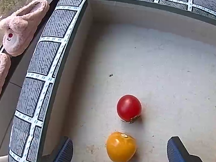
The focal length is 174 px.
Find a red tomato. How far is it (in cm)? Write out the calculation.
Location: (129, 107)
Opposite edges: (119, 99), (137, 117)
Size in the image = sqrt((137 - 119)**2 + (117 - 99)**2) = 25 px
Real size ~ 2.0 cm
Depth = focal length * real size / size in the image = 174 * 2.0 / 25 = 13.9 cm
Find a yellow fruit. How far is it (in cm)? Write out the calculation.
Location: (121, 146)
Opposite edges: (105, 143), (135, 153)
Size in the image = sqrt((135 - 105)**2 + (153 - 143)**2) = 32 px
Real size ~ 2.4 cm
Depth = focal length * real size / size in the image = 174 * 2.4 / 32 = 13.0 cm
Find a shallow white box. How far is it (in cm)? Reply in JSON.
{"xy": [174, 59], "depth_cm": 16.0}
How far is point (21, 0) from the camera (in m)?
1.328
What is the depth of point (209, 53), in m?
0.161
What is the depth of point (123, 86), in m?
0.155
